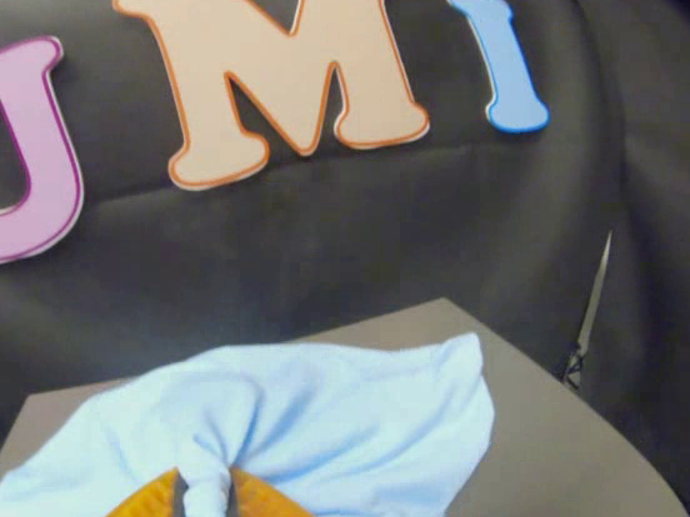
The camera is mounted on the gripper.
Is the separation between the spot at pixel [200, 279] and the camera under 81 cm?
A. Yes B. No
A
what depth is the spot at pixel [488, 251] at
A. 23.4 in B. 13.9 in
A
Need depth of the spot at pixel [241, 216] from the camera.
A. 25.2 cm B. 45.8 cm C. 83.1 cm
B
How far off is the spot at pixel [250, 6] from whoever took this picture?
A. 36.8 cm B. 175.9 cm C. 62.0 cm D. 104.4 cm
A
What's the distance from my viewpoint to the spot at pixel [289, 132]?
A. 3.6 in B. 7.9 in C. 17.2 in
C
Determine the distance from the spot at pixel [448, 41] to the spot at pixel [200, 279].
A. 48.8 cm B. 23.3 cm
A
